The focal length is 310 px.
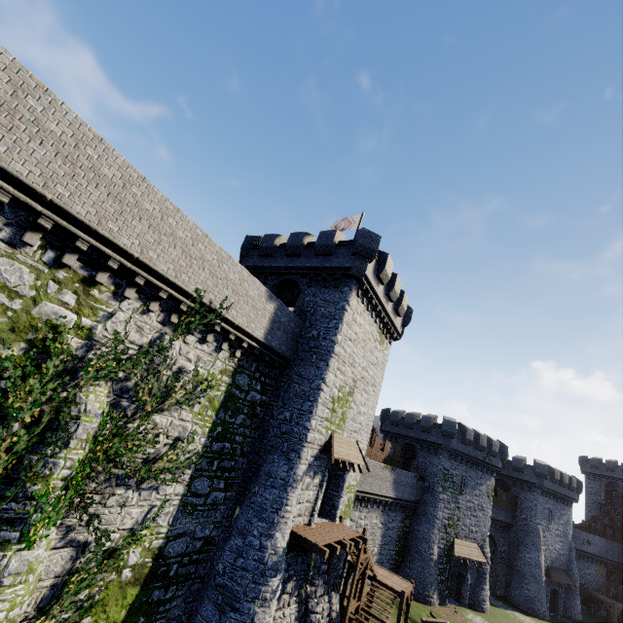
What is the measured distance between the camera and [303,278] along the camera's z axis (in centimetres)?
2142

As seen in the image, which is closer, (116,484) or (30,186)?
(30,186)

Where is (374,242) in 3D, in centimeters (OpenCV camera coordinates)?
(394, -431, 1956)

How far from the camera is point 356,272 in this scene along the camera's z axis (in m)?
19.2

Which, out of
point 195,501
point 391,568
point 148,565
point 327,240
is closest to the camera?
point 148,565

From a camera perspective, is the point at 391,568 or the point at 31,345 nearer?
the point at 31,345

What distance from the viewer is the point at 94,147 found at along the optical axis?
932cm

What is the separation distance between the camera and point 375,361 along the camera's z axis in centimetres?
2364

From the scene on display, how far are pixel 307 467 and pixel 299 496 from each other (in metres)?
1.41

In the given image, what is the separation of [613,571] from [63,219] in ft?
254

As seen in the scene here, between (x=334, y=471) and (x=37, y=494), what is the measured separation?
53.9 feet

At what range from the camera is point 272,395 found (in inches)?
716

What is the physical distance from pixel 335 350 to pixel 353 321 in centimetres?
273

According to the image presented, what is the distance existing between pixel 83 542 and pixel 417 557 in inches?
1258

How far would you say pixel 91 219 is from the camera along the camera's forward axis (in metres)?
9.39

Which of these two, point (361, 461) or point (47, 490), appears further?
point (361, 461)

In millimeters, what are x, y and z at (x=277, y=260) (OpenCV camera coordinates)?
(-2458, -3740, 22797)

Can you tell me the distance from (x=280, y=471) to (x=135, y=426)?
293 inches

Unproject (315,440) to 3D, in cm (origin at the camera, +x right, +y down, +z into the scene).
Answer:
(24, 703, 1698)

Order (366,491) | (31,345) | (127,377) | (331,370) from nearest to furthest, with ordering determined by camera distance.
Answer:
(31,345) < (127,377) < (331,370) < (366,491)

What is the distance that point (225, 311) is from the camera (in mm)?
14102

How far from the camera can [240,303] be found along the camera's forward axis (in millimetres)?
14859

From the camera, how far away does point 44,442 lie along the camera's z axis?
29.3ft
